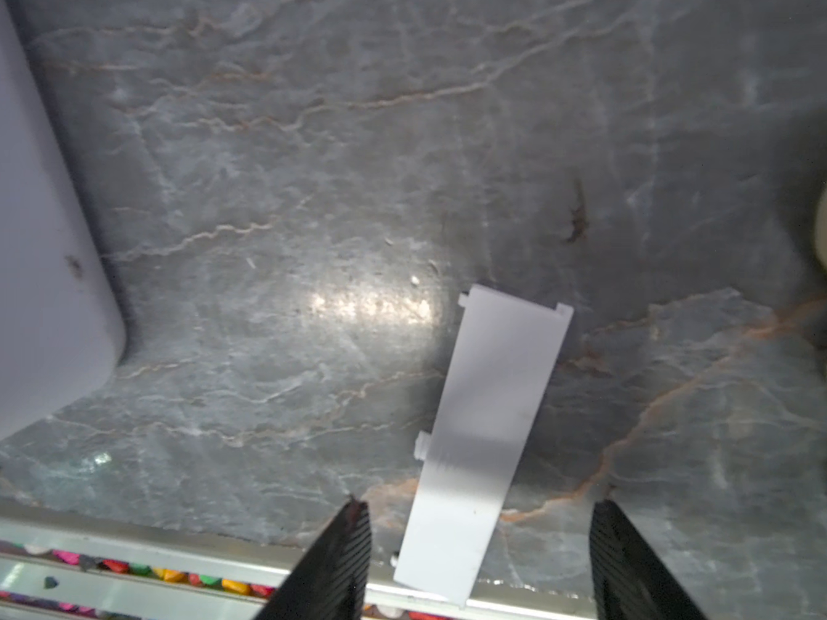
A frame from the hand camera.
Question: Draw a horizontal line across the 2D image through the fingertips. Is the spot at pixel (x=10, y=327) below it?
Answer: No.

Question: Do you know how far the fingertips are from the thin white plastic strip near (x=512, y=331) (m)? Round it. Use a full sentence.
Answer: The thin white plastic strip near (x=512, y=331) is located 0.04 m from the end effector's fingertips.

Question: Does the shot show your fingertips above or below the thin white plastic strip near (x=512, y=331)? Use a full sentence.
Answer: The fingertips appear below the thin white plastic strip near (x=512, y=331) in the shot.

